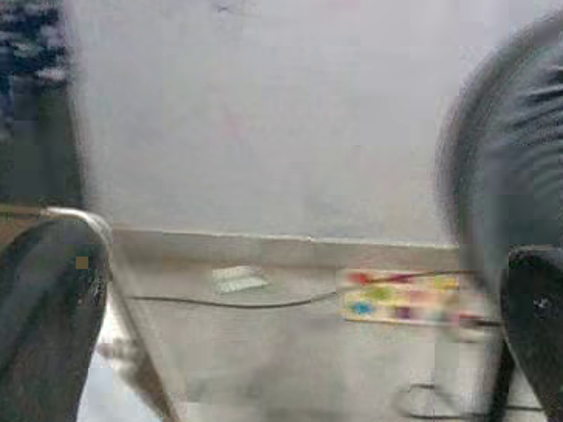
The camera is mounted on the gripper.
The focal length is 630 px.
the surface at (557, 142) z distance from camera - 17.4 inches
measured depth of the surface at (484, 211) - 18.1 inches
the surface at (354, 398)-the surface at (133, 379) closer to camera - the surface at (133, 379)
distance from camera to the surface at (64, 255) - 3.3 inches
viewer distance to the surface at (481, 224) - 18.2 inches
camera depth of the surface at (540, 141) - 17.4 inches
Euclidean the surface at (133, 379)–the surface at (481, 224) - 10.5 inches
the surface at (64, 255) to the surface at (484, 211) straight line - 16.3 inches
